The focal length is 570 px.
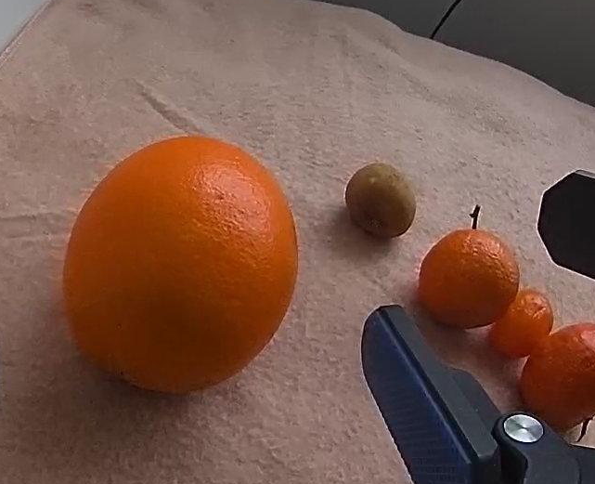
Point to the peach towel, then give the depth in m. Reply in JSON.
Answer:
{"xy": [282, 62], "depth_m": 0.283}

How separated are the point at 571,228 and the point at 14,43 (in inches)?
9.07

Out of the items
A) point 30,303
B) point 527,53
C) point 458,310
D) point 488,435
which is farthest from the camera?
point 527,53

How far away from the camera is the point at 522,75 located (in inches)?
14.19

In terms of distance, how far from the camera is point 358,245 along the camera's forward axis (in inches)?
8.72

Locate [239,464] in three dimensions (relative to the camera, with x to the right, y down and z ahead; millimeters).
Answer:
(-14, 63, 153)

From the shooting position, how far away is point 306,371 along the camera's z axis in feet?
0.593

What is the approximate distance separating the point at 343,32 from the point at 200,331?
0.787 feet

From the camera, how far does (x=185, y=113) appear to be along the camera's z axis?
237 mm

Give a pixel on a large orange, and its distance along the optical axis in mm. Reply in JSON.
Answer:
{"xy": [179, 263], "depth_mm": 129}

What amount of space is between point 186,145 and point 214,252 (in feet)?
0.120

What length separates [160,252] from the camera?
0.129 meters

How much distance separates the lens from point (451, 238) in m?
0.202

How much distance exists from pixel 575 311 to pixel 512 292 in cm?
6.4

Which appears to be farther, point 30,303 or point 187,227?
point 30,303

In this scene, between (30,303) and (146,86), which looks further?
(146,86)

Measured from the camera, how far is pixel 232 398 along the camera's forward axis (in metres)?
0.166

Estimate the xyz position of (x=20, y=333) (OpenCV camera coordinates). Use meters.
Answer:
(-0.080, 0.029, 0.153)

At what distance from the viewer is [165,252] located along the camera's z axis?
12.9cm

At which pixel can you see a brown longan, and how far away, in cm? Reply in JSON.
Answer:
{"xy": [380, 198], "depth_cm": 21.5}
